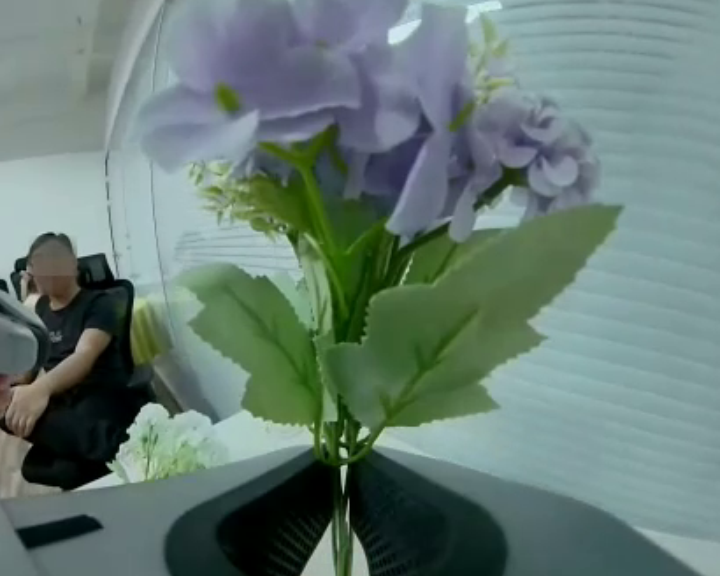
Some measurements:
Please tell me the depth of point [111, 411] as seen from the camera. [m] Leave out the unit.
0.632

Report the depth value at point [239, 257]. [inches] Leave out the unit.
23.1

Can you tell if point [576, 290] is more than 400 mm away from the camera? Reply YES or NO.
NO.

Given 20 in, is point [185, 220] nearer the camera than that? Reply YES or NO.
NO.

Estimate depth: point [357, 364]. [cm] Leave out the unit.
7.9

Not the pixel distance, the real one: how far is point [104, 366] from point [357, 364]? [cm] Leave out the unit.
122.9

